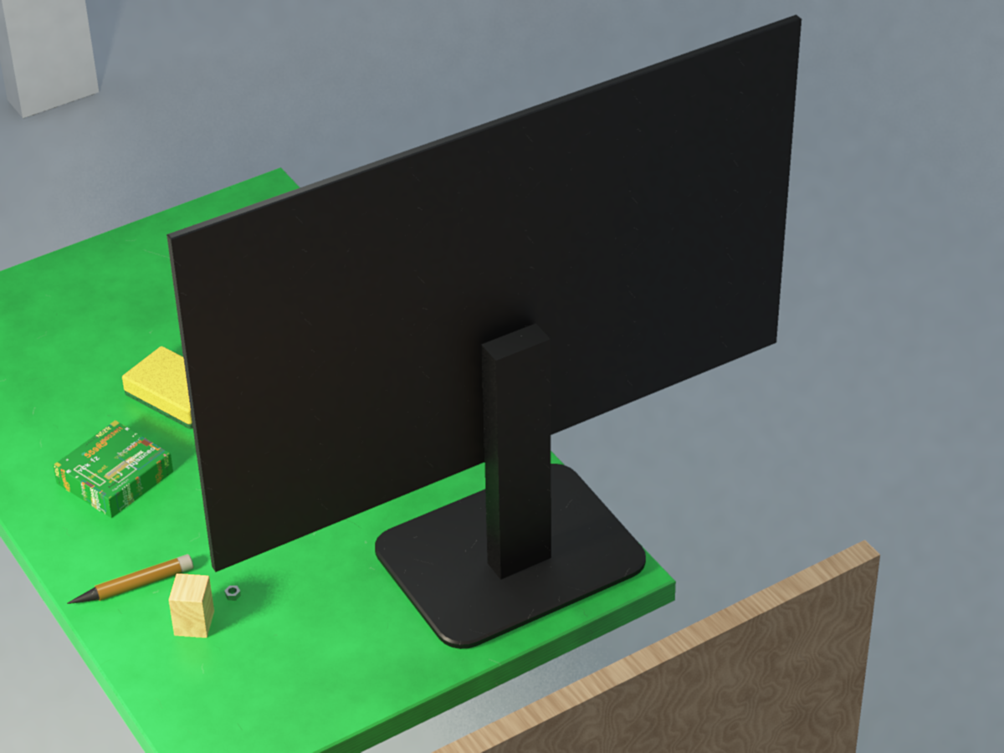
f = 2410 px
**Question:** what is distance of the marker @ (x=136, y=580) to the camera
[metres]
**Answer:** 2.25 m.

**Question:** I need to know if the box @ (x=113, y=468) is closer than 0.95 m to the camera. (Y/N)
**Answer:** N.

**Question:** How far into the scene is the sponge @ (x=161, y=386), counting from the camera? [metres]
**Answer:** 2.43 m.

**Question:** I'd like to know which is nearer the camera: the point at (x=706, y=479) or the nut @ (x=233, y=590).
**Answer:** The nut @ (x=233, y=590).

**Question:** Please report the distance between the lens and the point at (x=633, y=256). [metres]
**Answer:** 2.12 m.

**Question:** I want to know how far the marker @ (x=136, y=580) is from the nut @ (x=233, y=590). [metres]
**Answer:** 0.09 m.

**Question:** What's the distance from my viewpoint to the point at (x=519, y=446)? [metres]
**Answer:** 2.15 m.

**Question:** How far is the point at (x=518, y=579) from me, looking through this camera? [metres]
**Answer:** 2.24 m.

